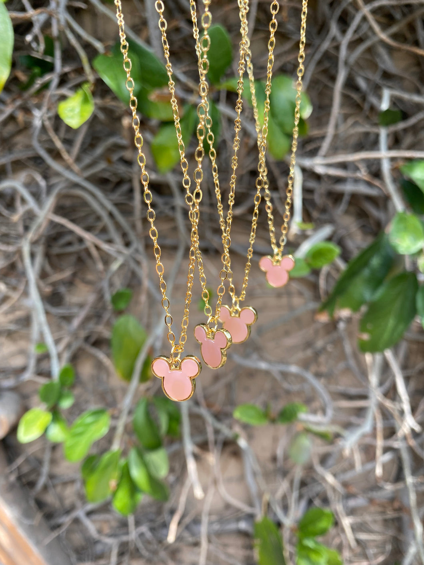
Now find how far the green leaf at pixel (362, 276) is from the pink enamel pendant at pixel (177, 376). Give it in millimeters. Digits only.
117
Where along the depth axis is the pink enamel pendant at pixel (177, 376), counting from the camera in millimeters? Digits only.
133
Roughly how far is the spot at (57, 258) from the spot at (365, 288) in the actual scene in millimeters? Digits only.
161
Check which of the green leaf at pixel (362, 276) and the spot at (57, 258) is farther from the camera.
spot at (57, 258)
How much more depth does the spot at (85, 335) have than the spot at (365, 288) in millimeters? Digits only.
50
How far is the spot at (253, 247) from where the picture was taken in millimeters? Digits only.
280
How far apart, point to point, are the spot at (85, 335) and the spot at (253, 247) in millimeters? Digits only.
105
